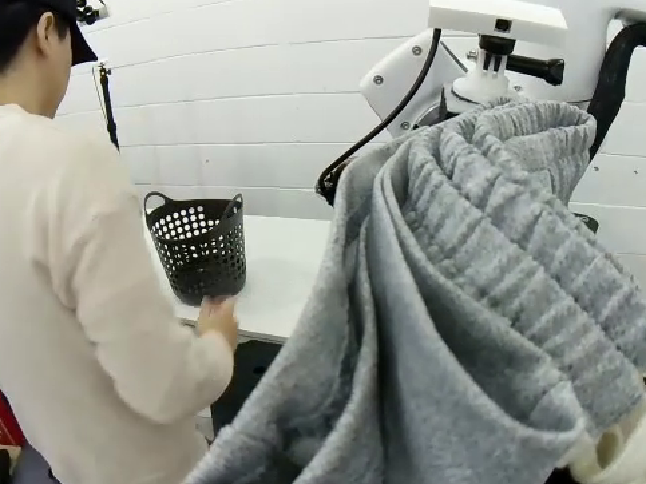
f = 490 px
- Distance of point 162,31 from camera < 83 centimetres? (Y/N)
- N
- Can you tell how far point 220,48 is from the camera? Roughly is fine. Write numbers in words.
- one hundred seventy-three centimetres
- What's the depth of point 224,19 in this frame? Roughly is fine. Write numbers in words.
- one hundred sixty-seven centimetres
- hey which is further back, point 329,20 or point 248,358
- point 329,20
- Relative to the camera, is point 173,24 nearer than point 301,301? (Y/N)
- N
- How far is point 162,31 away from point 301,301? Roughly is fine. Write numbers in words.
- one hundred thirty-three centimetres
